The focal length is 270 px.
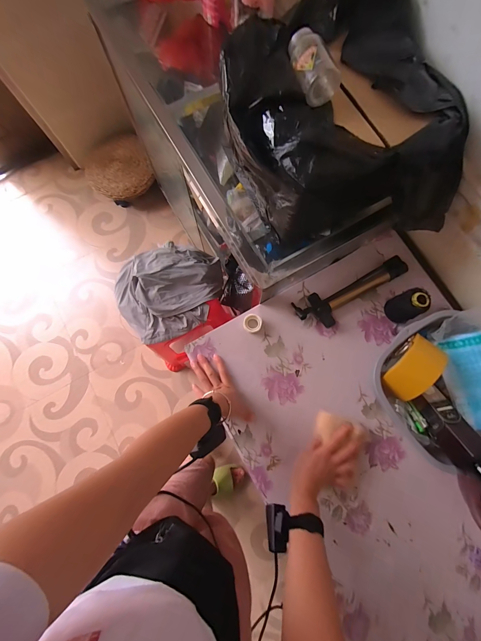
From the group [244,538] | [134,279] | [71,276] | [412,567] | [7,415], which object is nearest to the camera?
[412,567]

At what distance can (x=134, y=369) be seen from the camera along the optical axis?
1344mm

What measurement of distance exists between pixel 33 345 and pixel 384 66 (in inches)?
62.97

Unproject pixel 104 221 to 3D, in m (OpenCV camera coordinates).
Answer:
(-0.741, -0.543, 1.500)

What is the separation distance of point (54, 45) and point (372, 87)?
1.41m

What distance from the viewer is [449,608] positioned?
0.53m

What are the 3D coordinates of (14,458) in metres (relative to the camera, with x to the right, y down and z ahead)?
(-1.005, 0.614, 1.219)

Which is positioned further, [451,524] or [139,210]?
[139,210]

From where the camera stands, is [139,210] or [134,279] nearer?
[134,279]

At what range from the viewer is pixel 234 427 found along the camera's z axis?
59.9 centimetres

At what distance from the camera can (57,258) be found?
4.832ft

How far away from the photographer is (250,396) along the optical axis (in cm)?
61.3

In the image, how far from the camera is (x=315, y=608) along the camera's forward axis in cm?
36.2

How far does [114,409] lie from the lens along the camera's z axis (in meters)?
1.29

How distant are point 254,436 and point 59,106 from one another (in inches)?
67.82

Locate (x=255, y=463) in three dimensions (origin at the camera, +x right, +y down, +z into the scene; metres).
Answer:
(0.032, 0.304, 0.584)

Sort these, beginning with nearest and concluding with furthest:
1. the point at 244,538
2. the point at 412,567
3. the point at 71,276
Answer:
the point at 412,567
the point at 244,538
the point at 71,276

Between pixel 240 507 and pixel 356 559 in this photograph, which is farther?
pixel 240 507

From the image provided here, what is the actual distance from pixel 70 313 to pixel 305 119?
137.0 cm

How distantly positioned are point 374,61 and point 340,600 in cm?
95.8

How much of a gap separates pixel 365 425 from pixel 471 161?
534 millimetres

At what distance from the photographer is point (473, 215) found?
50.8 cm

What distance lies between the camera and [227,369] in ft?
2.01
